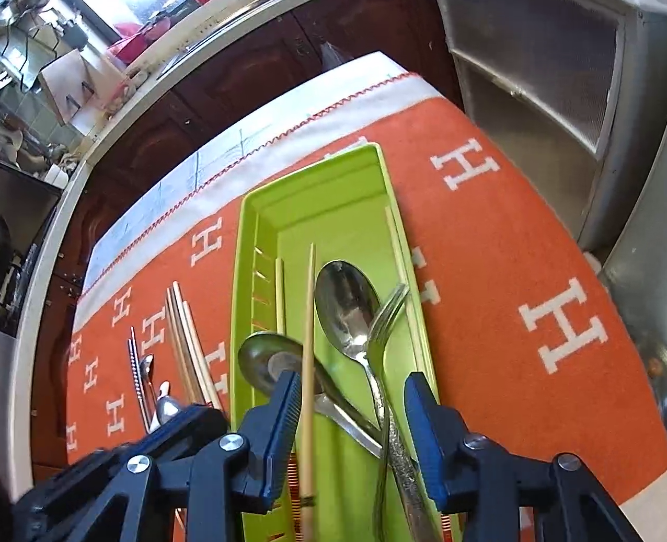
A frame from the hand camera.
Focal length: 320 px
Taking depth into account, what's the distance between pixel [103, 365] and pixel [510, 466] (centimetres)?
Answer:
About 45.7 centimetres, straight-line.
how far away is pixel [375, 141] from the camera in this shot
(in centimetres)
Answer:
Its depth is about 29.3 centimetres.
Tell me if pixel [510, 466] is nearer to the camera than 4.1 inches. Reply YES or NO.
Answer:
YES
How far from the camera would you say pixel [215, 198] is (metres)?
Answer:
Around 0.366 metres.
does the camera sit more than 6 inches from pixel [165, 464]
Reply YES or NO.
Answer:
NO
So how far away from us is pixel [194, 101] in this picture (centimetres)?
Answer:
73.5 centimetres.
